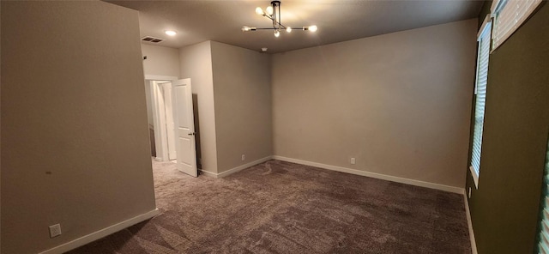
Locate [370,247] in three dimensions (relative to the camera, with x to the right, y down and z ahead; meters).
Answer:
(0.97, 1.22, 2.37)

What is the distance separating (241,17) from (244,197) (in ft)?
8.41

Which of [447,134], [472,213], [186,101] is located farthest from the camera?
[186,101]

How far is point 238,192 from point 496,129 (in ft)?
10.5

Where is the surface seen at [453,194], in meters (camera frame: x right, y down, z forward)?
(2.70, 1.01, 3.53)

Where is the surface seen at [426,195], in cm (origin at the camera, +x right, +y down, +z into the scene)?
(230, 103, 354)

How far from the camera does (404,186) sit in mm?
3900

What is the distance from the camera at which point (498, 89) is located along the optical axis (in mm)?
1729

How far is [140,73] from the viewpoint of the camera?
2865 millimetres

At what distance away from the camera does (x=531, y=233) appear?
98cm

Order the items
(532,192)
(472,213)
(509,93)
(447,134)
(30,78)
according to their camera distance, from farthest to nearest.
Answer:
(447,134) > (472,213) > (30,78) > (509,93) > (532,192)

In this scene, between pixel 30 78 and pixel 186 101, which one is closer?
pixel 30 78

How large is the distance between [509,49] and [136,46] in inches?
135

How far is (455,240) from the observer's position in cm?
244

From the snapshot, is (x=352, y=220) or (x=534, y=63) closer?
(x=534, y=63)

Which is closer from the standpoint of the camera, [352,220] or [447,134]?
[352,220]

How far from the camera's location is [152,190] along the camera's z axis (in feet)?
10.1

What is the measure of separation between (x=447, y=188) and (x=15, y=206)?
526 cm

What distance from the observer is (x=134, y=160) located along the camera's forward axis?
2875 mm

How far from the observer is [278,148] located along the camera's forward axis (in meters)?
5.70

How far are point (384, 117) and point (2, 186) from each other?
483 centimetres

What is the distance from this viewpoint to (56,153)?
91.0 inches

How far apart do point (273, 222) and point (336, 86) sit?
2.90 metres
